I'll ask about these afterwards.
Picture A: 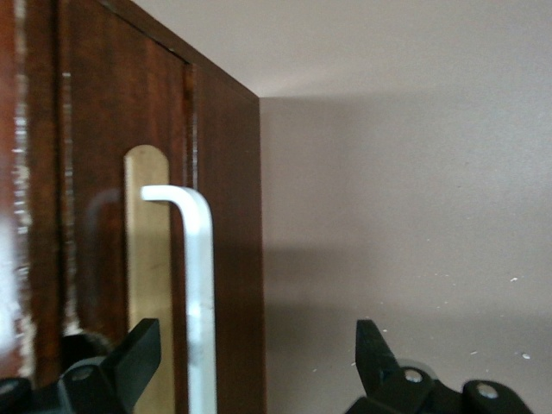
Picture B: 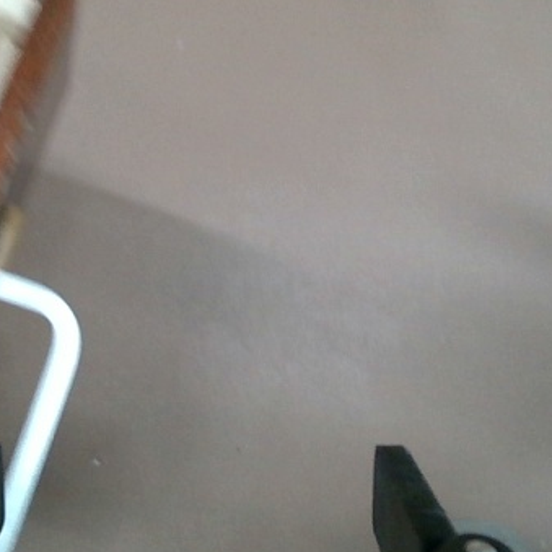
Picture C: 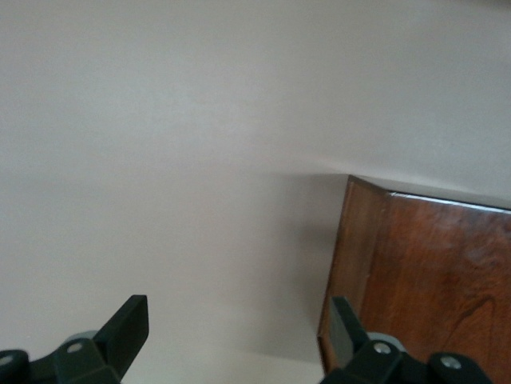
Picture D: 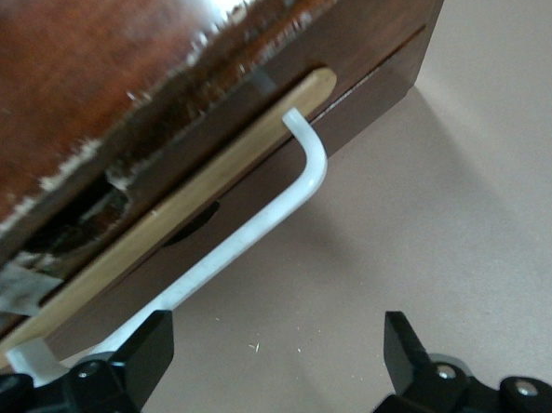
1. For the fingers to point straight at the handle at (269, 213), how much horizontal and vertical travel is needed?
left 0.1 in, then up 2.2 in
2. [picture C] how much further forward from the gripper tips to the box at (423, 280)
8.9 in
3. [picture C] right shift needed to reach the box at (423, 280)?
yes
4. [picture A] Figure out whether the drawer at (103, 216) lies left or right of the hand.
left
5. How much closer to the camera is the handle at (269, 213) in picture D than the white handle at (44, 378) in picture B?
7.3 in
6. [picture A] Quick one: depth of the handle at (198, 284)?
5.9 in
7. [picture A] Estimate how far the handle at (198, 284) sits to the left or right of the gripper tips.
left 1.0 in
